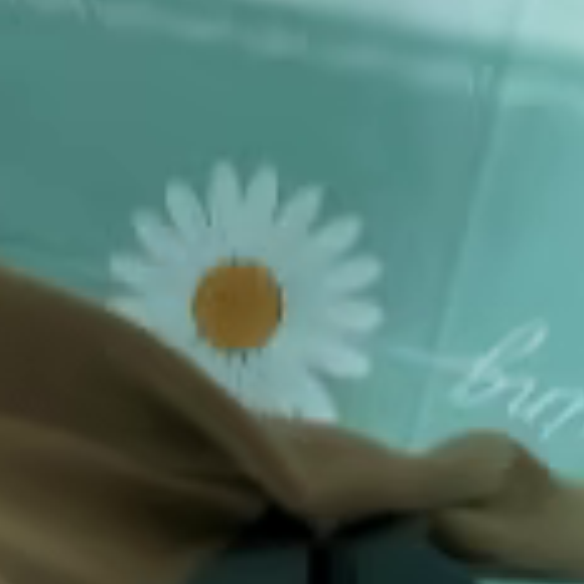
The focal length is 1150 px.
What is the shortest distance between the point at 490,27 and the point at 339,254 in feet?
0.360

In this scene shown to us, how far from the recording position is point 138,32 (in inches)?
19.21

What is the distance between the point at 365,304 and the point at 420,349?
0.029 metres

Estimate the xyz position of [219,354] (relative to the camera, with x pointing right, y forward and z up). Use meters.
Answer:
(-0.030, 0.475, -0.026)

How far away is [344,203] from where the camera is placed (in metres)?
0.471

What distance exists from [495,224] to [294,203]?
0.269ft

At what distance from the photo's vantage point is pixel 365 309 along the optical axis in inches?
18.33

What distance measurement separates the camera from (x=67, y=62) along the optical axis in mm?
496

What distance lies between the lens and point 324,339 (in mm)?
467

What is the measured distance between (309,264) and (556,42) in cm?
13.2

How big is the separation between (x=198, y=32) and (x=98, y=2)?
0.157 ft

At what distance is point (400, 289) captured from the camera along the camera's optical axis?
1.517 feet

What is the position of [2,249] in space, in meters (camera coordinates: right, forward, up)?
(-0.125, 0.501, 0.019)

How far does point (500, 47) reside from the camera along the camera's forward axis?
46.2 centimetres

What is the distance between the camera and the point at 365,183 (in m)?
0.469

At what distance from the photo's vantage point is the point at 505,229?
0.454 m

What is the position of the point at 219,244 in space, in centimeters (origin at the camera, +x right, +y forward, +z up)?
(-3.0, 47.6, 2.0)

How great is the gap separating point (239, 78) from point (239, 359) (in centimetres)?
11.6
